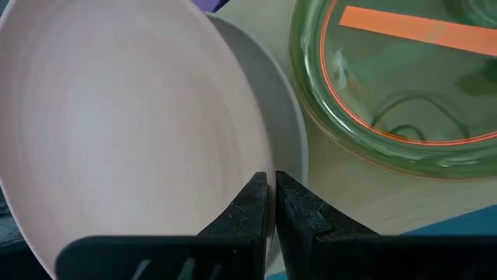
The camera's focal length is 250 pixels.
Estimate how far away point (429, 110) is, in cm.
13.2
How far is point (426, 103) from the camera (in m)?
0.133
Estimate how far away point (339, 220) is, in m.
0.064
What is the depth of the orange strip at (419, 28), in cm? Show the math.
True span ≈ 1.2 cm
Endpoints: (417, 40), (422, 18)
Span in pixels = √((422 − 417)² + (40 − 18)²) = 23 px
Depth = focal length × true span / span in pixels = 250 × 1.2 / 23 = 13.0 cm
